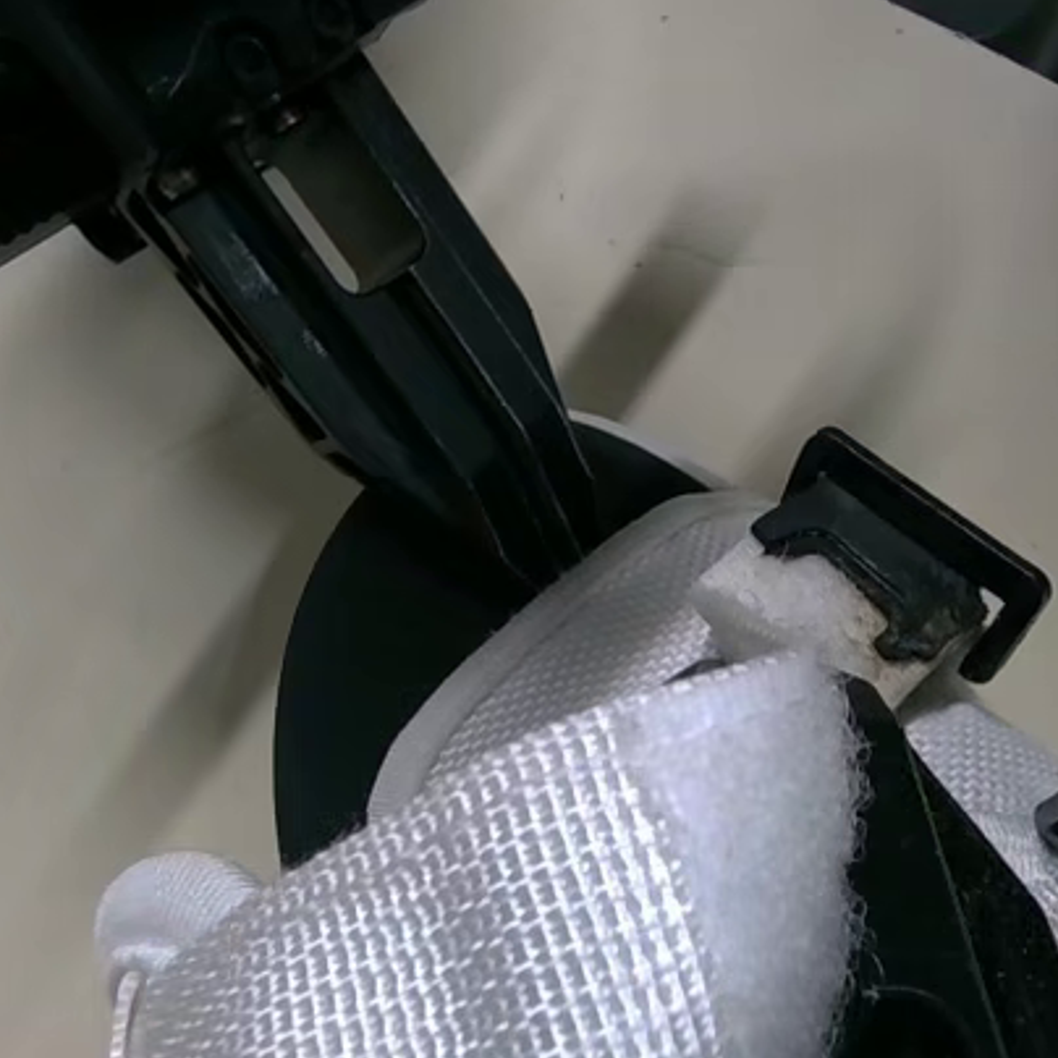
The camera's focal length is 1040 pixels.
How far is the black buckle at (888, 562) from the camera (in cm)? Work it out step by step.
Real size ≈ 2.8 cm
Endpoints: (787, 491), (1014, 650)
Apparent size = √((1014 − 787)² + (650 − 491)²) = 277 px
Distance = focal length × real size / apparent size = 1040 × 2.8 / 277 = 10.5 cm
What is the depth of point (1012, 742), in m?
0.104
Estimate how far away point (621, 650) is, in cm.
11.4
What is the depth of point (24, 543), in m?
0.183
